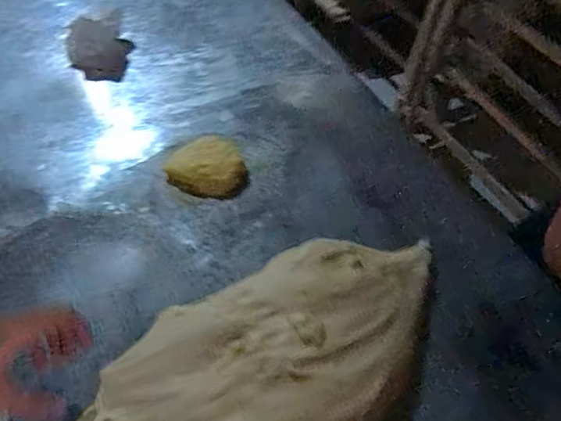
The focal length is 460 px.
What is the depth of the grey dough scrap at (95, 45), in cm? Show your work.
Edges: (114, 8), (114, 82)
Real size ≈ 12.9 cm
Size in the image = 82 − 8 = 74 px
Distance from the camera = focal length × real size / size in the image = 460 × 12.9 / 74 = 80.2 cm
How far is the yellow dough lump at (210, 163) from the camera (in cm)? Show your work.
Edges: (162, 168), (247, 168)
Real size ≈ 12.1 cm
Size in the image = 247 − 162 = 85 px
Distance from the camera = focal length × real size / size in the image = 460 × 12.1 / 85 = 65.5 cm
